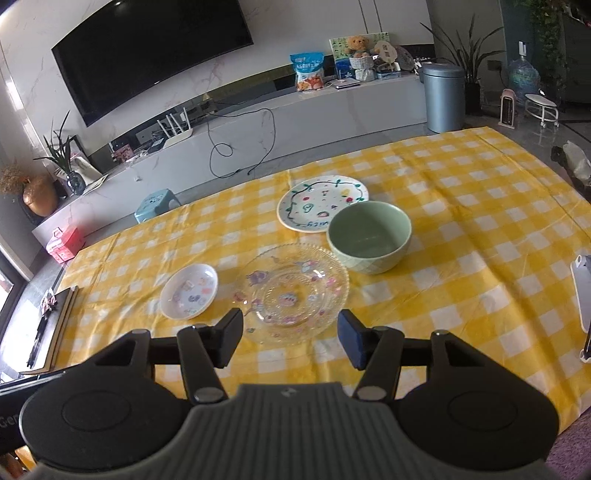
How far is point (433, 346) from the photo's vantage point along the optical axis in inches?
3.00

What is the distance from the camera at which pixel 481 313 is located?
23.4 cm

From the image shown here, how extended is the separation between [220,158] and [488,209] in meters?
1.405

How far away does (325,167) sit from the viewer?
517 millimetres

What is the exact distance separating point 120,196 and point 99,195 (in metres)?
0.169

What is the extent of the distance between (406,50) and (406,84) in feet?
1.073

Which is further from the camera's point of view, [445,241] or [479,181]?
[479,181]

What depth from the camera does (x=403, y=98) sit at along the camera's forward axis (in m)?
1.329

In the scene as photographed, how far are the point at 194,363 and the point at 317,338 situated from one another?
22.3 cm

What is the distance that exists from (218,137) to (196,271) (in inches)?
47.96

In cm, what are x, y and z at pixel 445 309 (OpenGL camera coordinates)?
(16.1, -6.4, -25.3)

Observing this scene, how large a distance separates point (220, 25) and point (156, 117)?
712 mm

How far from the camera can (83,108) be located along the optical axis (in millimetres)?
1216

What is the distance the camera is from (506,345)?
199 mm

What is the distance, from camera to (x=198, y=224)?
0.499m

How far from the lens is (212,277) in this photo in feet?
1.218

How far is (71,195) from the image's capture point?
5.229ft

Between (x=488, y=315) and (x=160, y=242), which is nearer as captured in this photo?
(x=488, y=315)

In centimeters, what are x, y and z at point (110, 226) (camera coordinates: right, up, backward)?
(-123.3, 15.2, -160.7)

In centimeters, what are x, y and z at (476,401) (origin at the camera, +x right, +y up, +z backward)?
(4.3, -3.6, -4.6)

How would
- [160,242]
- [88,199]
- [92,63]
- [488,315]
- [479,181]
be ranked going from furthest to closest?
[88,199]
[92,63]
[160,242]
[479,181]
[488,315]

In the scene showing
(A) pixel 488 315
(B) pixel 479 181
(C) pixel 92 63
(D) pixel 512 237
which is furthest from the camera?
(C) pixel 92 63

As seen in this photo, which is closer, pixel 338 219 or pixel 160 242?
pixel 338 219
